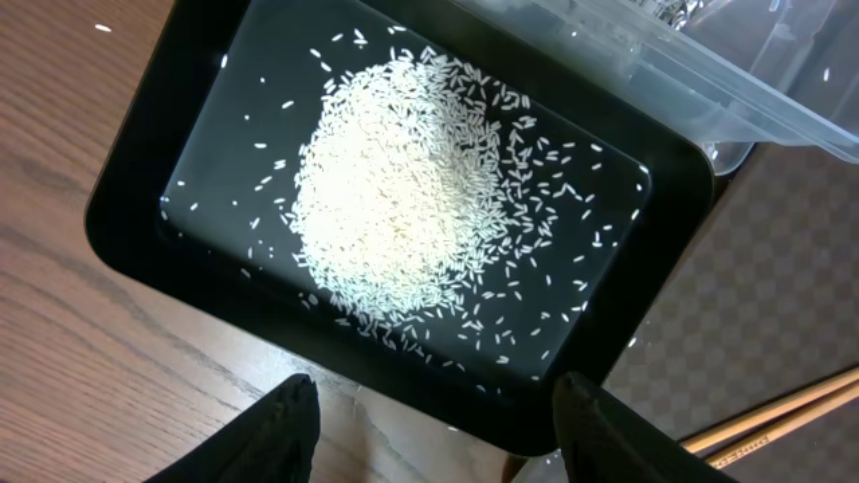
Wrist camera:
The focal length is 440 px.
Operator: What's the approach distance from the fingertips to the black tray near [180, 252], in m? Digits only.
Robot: 0.149
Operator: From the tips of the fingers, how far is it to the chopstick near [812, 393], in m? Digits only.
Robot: 0.324
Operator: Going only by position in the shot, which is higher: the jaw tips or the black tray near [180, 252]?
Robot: The black tray near [180, 252].
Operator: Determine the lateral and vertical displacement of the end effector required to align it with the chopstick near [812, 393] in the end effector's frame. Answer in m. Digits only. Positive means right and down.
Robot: [0.252, 0.144]
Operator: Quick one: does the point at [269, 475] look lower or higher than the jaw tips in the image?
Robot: Lower.
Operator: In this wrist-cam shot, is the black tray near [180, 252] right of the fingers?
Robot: No.
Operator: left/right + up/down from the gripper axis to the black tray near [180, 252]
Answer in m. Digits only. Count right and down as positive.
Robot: [-0.144, 0.042]
